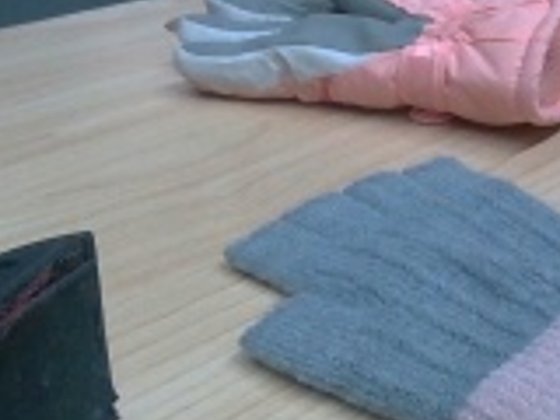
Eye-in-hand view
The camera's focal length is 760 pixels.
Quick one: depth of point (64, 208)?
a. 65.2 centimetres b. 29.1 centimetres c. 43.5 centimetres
b
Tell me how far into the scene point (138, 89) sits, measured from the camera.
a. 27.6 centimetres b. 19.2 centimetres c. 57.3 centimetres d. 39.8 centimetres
d
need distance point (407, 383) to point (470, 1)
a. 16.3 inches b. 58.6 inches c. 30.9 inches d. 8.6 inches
d
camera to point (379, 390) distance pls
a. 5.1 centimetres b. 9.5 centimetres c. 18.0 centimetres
c
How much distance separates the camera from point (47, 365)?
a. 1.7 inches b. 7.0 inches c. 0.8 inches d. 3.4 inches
d
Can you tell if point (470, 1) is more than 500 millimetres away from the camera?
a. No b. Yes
a
